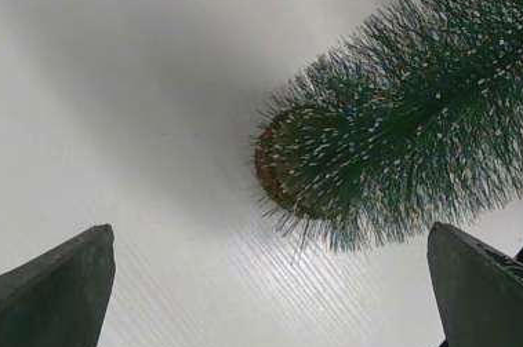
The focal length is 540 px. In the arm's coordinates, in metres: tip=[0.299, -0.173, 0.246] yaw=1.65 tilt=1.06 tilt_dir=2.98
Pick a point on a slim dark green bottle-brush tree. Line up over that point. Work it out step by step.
Slim dark green bottle-brush tree: pixel (515, 57)
Going straight down, the gripper lands at: (137, 240)
Error right in the picture ~ 0.118 m
Error up in the picture ~ 0.072 m
Picture right, in the arm's axes = (cos(yaw), sin(yaw)) = (cos(1.65), sin(1.65)) = (-0.079, 0.997)
Picture up, in the arm's axes = (-sin(yaw), cos(yaw)) = (-0.997, -0.079)
Move = error right * picture right + error up * picture up = 0.118 * (-0.079, 0.997) + 0.072 * (-0.997, -0.079) = (-0.081, 0.112) m
Goal = tip + move = (0.299, -0.173) + (-0.081, 0.112) = (0.218, -0.061) m
Distance to move = sqrt((-0.081)**2 + 0.112**2) = 0.138 m
Lined up already (within 0.02 m)? 0.138 >= 0.02, so no
